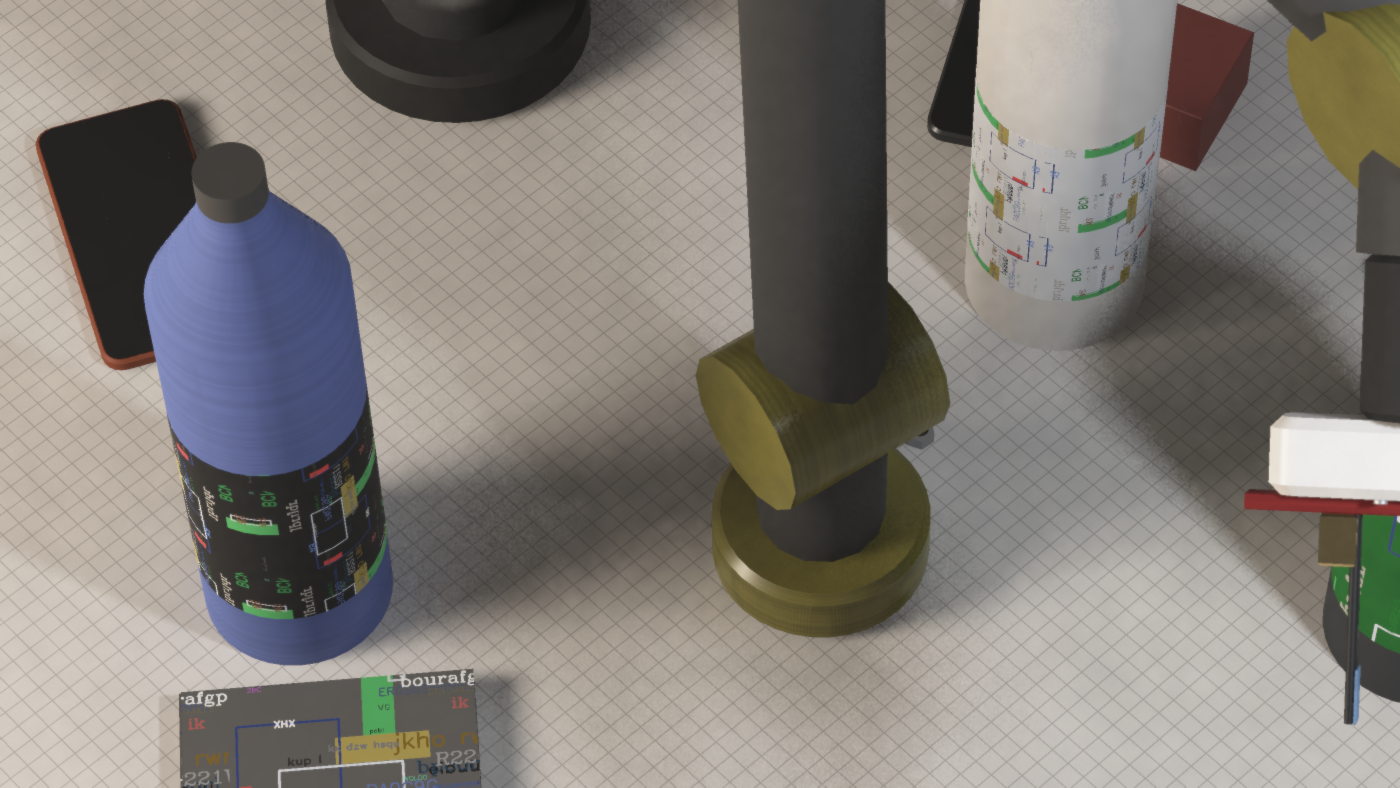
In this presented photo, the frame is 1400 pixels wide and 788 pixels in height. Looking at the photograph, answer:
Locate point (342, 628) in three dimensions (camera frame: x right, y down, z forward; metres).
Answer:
(-0.164, 0.107, 1.953)

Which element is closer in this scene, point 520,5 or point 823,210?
point 823,210

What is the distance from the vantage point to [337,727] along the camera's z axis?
76.07 inches

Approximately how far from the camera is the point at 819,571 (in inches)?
76.76

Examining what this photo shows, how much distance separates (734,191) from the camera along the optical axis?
2.123 metres

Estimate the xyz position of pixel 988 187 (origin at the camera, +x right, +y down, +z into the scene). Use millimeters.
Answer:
(135, -96, 1992)

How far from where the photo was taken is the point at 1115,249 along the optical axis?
6.586 feet

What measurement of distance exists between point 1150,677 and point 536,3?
47.7 centimetres

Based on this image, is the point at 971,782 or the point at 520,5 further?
the point at 520,5

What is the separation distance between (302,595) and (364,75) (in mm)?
337

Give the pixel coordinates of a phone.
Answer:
[119,212]

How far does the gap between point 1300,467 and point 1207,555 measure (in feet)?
1.562

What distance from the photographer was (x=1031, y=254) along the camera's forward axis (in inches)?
78.95

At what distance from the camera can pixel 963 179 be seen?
2.125 metres

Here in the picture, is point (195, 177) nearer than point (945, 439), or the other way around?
point (195, 177)

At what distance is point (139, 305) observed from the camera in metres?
2.077

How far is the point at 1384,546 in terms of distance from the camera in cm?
186.0

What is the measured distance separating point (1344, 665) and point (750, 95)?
0.437 m
